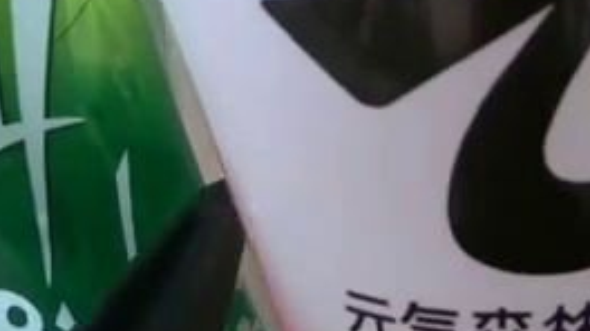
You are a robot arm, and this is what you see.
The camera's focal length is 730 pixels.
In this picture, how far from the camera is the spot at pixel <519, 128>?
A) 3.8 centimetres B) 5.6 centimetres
B
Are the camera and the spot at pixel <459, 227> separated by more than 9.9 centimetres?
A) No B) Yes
A
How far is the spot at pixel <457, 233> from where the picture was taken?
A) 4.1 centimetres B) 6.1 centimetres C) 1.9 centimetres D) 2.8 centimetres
B
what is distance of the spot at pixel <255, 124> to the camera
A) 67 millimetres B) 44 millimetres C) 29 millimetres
A
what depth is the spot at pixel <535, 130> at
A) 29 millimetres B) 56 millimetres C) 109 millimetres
B
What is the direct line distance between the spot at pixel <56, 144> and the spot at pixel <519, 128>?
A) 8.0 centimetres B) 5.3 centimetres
A
